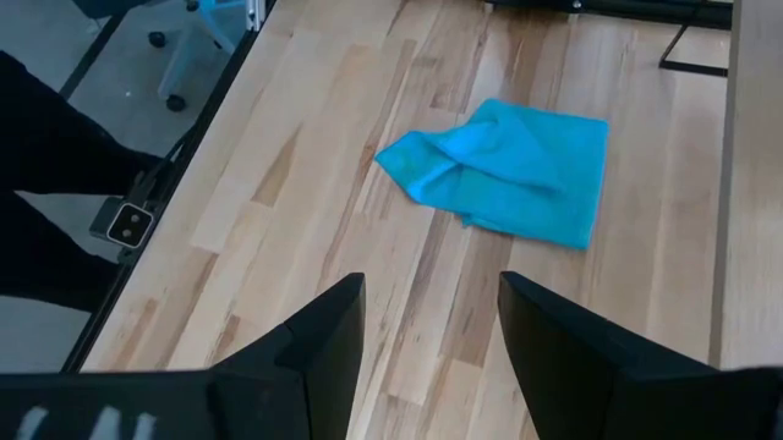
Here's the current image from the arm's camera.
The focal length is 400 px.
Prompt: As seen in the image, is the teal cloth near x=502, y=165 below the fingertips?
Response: No.

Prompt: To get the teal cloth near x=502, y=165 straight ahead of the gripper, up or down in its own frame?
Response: Shift down.

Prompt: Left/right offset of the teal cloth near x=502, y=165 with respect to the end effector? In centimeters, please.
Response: 9.7cm right or so.

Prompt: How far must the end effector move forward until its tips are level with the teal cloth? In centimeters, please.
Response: Something like 31.7cm.

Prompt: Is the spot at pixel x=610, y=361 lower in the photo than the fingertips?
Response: Yes.

